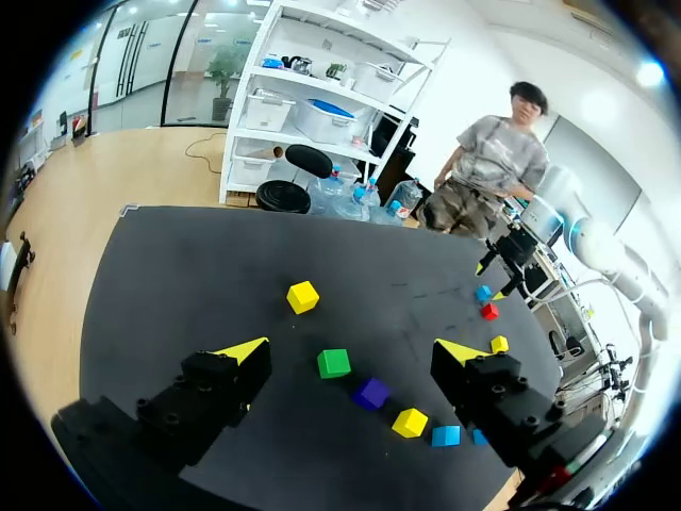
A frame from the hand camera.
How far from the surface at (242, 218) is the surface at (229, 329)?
I'd say 216mm.
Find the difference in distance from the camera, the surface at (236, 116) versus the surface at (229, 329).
About 750mm.
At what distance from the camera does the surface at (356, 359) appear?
Its depth is about 289mm.
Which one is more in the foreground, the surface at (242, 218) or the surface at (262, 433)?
The surface at (262, 433), it seems.
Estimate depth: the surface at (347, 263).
I'd say 411mm.
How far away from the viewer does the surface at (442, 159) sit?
2184mm.
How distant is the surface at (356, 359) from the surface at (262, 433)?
My estimate is 163mm.
